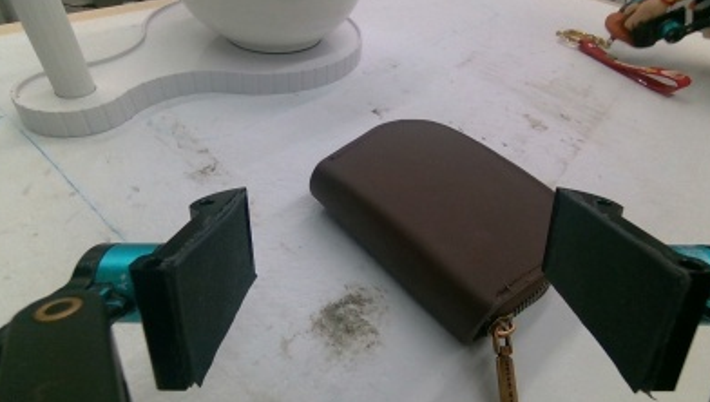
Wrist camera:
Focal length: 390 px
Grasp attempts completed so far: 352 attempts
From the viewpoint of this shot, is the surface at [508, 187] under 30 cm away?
yes
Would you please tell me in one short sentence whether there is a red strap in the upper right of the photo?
Yes, there is a red strap in the upper right.
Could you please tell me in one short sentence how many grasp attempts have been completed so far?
So far, 352 grasp attempts have been completed.
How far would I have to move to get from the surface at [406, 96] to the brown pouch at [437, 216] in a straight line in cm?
15.3
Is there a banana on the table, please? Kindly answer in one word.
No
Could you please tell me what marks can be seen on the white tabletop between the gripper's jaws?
Dark, smudgy scuff marks
